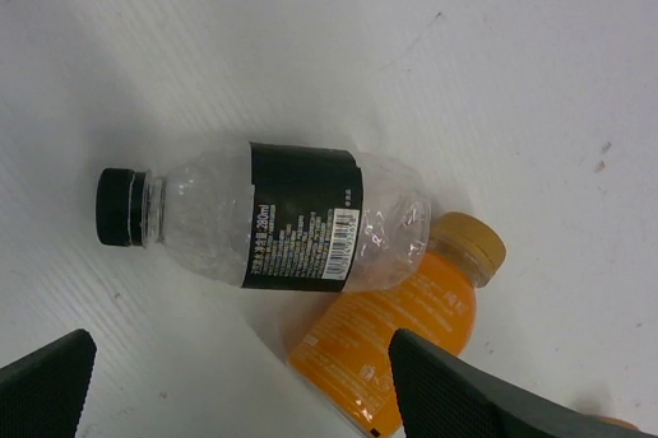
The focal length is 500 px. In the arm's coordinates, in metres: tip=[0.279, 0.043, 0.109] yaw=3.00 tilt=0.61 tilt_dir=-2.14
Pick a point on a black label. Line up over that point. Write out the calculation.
Black label: at (260, 214)
Going straight down, the gripper lands at: (182, 275)
Offset right in the image ≈ 0.022 m
Offset up in the image ≈ 0.037 m
Image right, in the arm's axes = (cos(yaw), sin(yaw)) = (cos(3.00), sin(3.00)) = (-0.990, 0.141)
Image up, in the arm's axes = (-sin(yaw), cos(yaw)) = (-0.141, -0.990)
Move = offset right * image right + offset up * image up = 0.022 * (-0.990, 0.141) + 0.037 * (-0.141, -0.990) = (-0.027, -0.034) m
Target = tip + move = (0.279, 0.043) + (-0.027, -0.034) = (0.252, 0.009) m
Length of the move = sqrt((-0.027)^2 + (-0.034)^2) = 0.043 m
Lined up before the move (within 0.02 m)? 0.043 >= 0.02, so no
